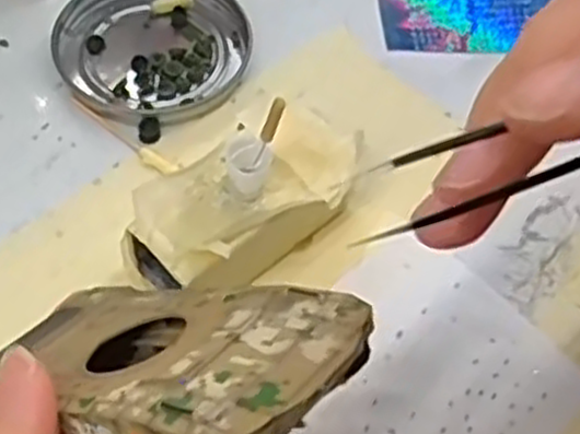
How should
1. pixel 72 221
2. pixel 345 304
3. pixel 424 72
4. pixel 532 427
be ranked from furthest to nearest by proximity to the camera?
pixel 424 72, pixel 72 221, pixel 532 427, pixel 345 304

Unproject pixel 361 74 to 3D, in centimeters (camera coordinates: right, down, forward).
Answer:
(2.9, -5.8, 35.8)

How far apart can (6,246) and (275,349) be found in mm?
168

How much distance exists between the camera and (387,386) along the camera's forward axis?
279 millimetres

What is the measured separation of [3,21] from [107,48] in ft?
0.156

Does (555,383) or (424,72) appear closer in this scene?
(555,383)

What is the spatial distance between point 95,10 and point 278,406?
0.263 meters

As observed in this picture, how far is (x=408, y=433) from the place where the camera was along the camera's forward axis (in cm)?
27.2

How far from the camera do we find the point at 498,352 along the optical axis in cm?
29.0

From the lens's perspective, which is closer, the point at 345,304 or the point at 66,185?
the point at 345,304

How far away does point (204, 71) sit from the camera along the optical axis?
35.1 centimetres

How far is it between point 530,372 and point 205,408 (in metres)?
0.166

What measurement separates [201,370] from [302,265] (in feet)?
0.465

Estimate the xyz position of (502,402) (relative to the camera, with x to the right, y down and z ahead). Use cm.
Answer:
(6.9, 6.1, 28.1)

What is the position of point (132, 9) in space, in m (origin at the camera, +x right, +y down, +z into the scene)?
(-0.068, -0.089, 0.368)

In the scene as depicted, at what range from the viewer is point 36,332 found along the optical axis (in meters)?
0.212

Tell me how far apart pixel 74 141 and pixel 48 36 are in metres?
0.054

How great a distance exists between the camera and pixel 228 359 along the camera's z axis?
164 mm

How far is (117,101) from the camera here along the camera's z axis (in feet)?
1.113

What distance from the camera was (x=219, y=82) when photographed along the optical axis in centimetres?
34.8

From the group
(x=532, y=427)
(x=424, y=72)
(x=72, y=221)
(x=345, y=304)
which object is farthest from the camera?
(x=424, y=72)

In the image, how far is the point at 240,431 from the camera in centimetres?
14.3

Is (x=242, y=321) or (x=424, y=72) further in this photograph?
(x=424, y=72)
